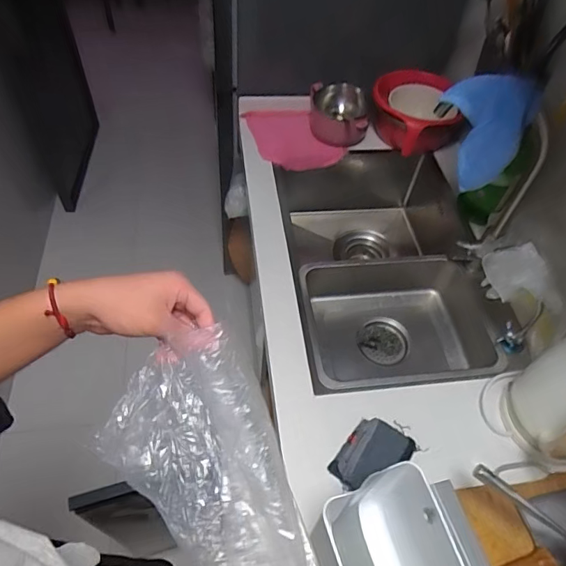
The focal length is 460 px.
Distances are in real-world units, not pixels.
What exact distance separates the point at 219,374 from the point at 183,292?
106 mm

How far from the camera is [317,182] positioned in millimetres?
1363

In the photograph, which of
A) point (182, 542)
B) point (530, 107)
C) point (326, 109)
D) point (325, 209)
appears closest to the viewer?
point (182, 542)

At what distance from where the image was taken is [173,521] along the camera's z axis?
1.263 feet

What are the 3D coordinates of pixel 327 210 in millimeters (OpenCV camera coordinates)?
(139, -229, 1442)

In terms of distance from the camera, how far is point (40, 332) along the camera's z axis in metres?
0.422

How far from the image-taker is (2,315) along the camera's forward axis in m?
0.411

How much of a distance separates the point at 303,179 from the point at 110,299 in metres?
0.987

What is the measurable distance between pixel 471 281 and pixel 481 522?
50.3 cm

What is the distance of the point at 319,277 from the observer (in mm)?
1025

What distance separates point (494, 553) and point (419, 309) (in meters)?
0.561

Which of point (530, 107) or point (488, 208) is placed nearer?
point (530, 107)

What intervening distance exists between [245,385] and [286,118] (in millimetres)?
1088

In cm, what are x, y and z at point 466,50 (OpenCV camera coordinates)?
(55.0, -69.6, 137.2)

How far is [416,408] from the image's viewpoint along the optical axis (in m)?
0.814

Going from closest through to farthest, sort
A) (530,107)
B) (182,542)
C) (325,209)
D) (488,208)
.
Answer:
(182,542)
(530,107)
(488,208)
(325,209)

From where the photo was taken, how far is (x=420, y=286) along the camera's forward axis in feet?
3.591

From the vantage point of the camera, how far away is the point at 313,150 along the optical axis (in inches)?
50.77

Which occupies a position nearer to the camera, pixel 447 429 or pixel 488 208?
pixel 447 429

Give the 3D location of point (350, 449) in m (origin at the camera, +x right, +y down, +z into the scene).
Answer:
(0.109, 0.271, 0.745)

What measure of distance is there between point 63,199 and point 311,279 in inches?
66.94

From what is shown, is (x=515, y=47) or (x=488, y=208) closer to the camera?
(x=515, y=47)

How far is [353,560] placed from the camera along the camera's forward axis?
646 mm
